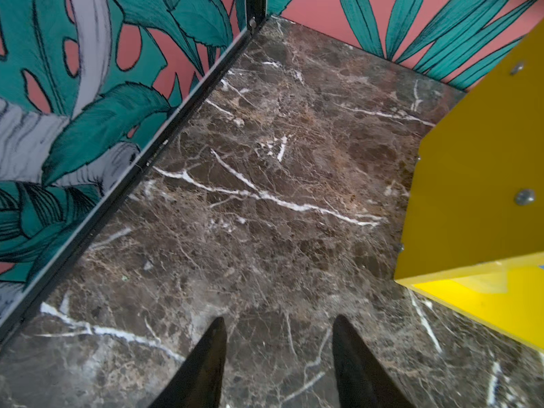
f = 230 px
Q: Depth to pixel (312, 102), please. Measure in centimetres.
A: 34.4
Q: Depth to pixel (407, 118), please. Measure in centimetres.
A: 34.5
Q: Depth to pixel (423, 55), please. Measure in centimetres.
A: 39.5
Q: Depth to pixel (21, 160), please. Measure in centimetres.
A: 21.0
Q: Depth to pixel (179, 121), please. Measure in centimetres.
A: 37.9
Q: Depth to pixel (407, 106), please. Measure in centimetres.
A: 35.5
